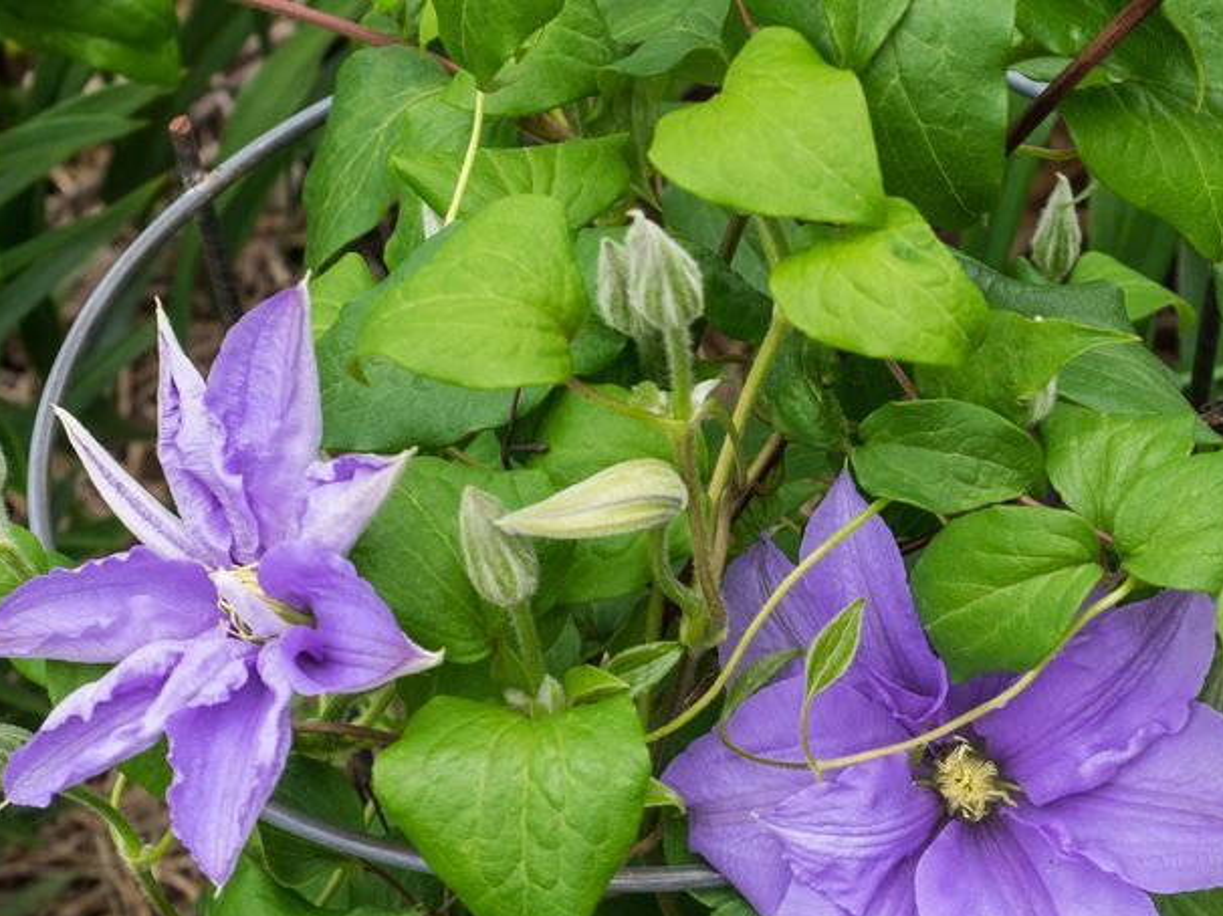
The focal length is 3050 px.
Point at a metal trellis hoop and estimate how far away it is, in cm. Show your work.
Pixel: (49, 444)
Edge pixels: (138, 235), (614, 888)
Apparent size = √((614 − 138)² + (888 − 235)²) = 808 px
Real size ≈ 18.8 cm
Distance = focal length × real size ÷ apparent size = 3050 × 18.8 ÷ 808 = 71.0 cm
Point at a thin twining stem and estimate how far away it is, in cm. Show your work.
Pixel: (961, 717)
Edge pixels: (743, 757), (1131, 592)
Apparent size = √((1131 − 743)² + (757 − 592)²) = 422 px
Real size ≈ 8.9 cm
Distance = focal length × real size ÷ apparent size = 3050 × 8.9 ÷ 422 = 64.3 cm
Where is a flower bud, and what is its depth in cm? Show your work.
Pixel: (604, 503)
Edge pixels: (495, 525), (681, 485)
Apparent size = √((681 − 495)² + (525 − 485)²) = 190 px
Real size ≈ 3.8 cm
Distance = focal length × real size ÷ apparent size = 3050 × 3.8 ÷ 190 = 61.0 cm
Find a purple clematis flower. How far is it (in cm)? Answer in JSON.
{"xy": [971, 822], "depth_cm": 68.3}
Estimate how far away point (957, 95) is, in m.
0.63
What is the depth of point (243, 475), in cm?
62.4
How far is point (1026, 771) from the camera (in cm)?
68.3
